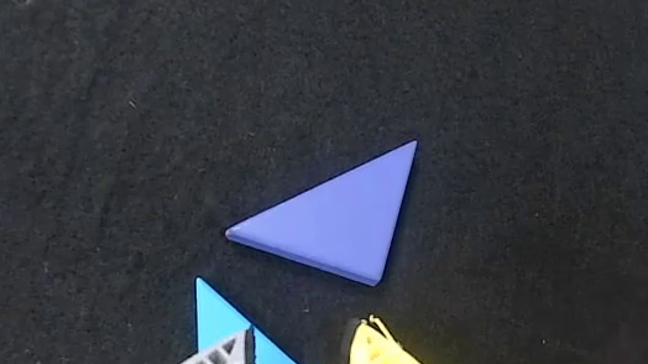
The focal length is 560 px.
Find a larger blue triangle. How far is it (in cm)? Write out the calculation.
Position in the image: (335, 228)
Edge pixels: (319, 184), (366, 284)
Apparent span = sqrt((366 - 319)^2 + (284 - 184)^2) = 110 px
Real span: about 3.3 cm
Depth = focal length * real span / apparent span = 560 * 3.3 / 110 = 16.8 cm
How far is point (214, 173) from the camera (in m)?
0.18
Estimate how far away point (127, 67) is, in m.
0.18
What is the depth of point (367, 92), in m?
0.19
